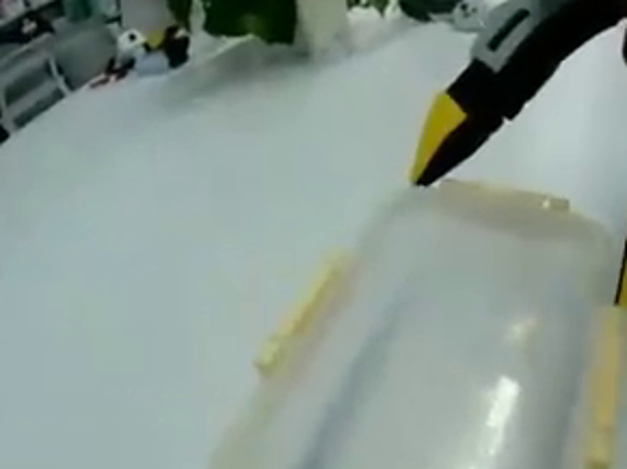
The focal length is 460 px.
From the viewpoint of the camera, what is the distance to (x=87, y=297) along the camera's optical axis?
0.32 metres

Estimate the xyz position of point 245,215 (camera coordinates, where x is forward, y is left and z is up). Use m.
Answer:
(0.354, 0.053, 0.016)

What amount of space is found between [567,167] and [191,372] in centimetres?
31.6

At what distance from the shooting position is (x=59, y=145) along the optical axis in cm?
65.1

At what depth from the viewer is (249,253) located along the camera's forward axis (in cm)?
31.5

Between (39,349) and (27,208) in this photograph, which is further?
(27,208)

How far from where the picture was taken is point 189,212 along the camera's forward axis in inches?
14.80

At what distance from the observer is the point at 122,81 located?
2.893 ft

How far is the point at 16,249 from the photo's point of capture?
417 millimetres

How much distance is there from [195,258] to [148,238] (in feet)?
0.21

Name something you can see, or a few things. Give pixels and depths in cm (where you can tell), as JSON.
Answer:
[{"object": "white table", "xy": [57, 303], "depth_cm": 32.3}, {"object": "container", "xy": [424, 400]}]

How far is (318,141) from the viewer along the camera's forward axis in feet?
1.41

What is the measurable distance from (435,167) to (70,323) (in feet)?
0.89

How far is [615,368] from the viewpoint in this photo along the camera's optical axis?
0.404 feet

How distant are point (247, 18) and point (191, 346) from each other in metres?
0.54

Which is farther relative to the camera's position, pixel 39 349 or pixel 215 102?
pixel 215 102

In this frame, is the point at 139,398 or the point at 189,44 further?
the point at 189,44

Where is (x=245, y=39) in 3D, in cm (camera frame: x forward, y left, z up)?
(88.1, 15.0, 40.1)
